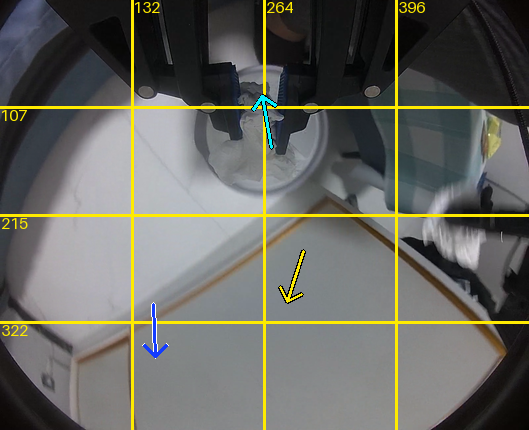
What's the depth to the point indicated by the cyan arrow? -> 0.090m or so.
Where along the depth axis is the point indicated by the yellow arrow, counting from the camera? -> 0.351m from the camera.
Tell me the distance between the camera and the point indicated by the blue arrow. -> About 0.363m from the camera.
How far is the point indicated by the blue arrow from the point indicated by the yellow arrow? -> Around 0.390m, point to point.
